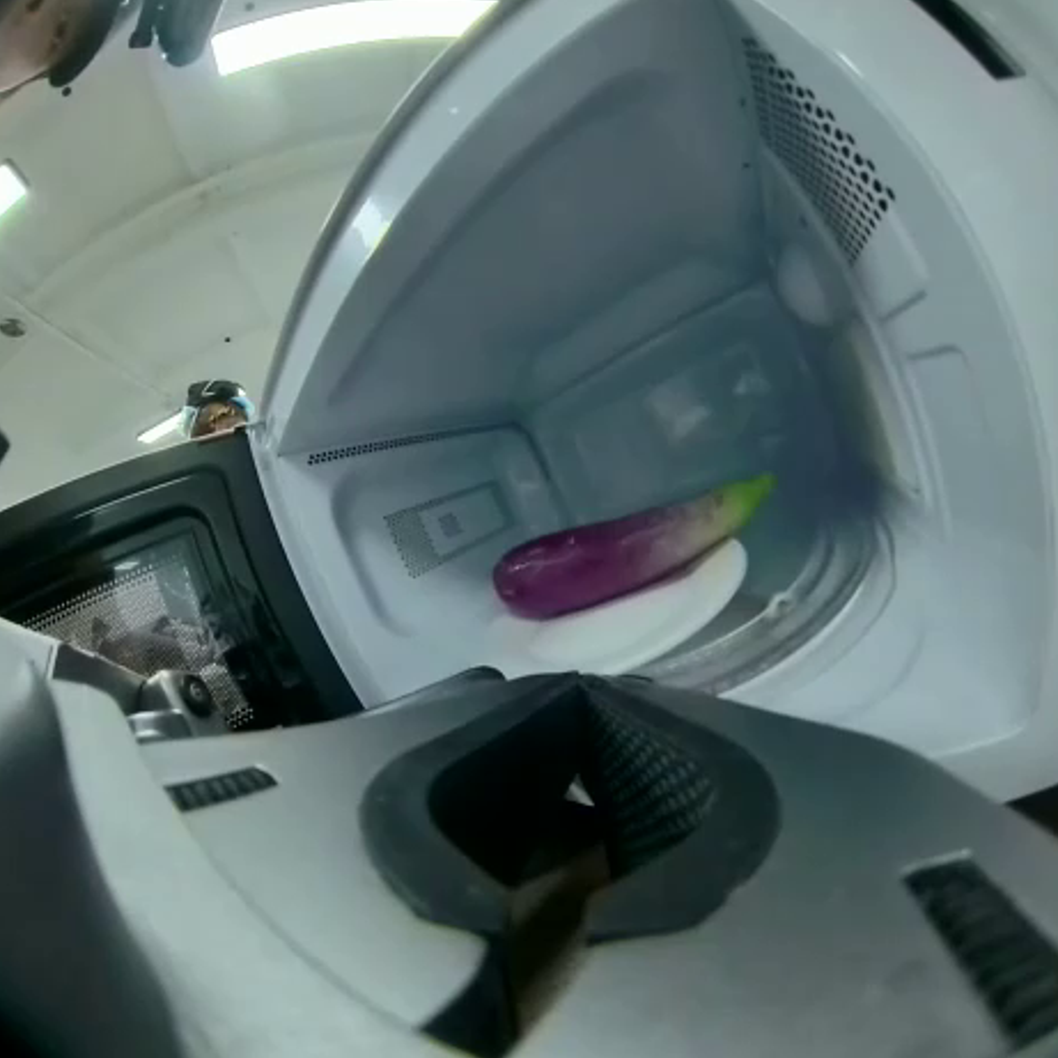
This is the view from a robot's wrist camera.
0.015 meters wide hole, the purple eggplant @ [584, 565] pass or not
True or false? False
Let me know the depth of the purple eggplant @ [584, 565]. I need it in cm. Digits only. 16.8
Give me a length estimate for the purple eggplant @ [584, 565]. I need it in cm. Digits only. 13.4
